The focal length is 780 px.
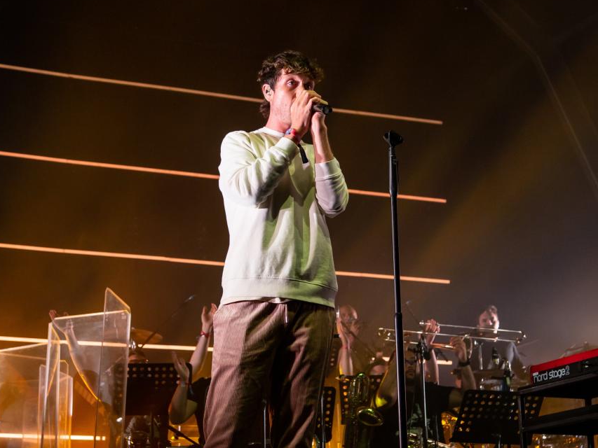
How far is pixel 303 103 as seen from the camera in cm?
230

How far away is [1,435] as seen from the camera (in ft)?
17.7

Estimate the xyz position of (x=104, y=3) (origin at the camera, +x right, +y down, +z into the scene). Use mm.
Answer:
(-1610, -1828, 6473)

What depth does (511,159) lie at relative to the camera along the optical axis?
23.9ft

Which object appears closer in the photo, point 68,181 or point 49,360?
point 49,360

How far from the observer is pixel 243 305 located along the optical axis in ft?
6.98

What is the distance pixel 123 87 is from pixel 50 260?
63.4 inches

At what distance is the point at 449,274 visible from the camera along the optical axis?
24.4 ft

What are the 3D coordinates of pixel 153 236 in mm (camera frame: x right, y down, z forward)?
(-1255, 112, 6733)

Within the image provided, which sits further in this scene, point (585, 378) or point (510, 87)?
point (510, 87)

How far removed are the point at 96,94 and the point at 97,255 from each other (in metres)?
1.40

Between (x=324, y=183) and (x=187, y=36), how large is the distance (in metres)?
4.92

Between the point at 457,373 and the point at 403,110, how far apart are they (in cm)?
254

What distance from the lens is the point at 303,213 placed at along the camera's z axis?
2.29 metres

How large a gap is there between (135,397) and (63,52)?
3097mm

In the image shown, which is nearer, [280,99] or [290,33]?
[280,99]

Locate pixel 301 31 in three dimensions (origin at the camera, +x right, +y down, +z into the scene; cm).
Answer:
(2, -168, 680)

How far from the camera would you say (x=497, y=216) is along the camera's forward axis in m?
7.35

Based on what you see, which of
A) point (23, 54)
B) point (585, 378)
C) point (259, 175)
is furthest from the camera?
point (23, 54)

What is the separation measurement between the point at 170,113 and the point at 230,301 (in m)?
4.98

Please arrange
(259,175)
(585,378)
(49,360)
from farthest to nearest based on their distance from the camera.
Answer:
(49,360) → (585,378) → (259,175)

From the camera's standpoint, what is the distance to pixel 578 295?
6832 mm

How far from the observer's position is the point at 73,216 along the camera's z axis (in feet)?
21.5
